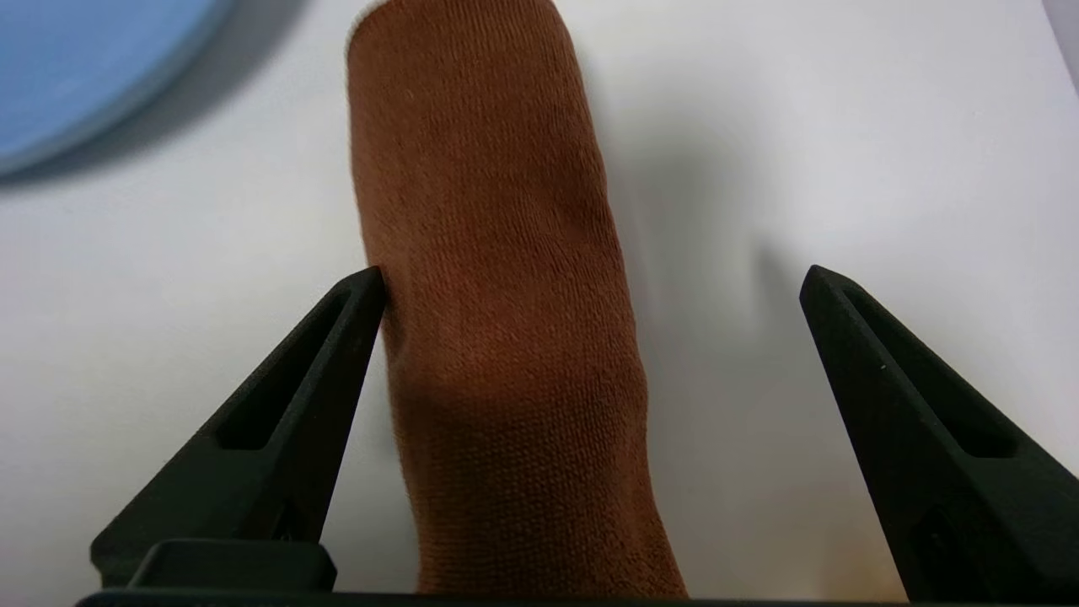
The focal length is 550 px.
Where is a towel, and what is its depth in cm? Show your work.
Position in the image: (497, 295)
Endpoints: (383, 323), (626, 284)
Apparent size = √((626 − 383)² + (323 − 284)²) = 246 px
Real size ≈ 5.6 cm
Distance from the camera = focal length × real size ÷ apparent size = 550 × 5.6 ÷ 246 = 12.5 cm
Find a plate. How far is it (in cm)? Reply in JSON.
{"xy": [76, 58], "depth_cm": 15.3}
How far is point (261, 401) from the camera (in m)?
0.083
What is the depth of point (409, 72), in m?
0.123
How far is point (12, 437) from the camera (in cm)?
14.2
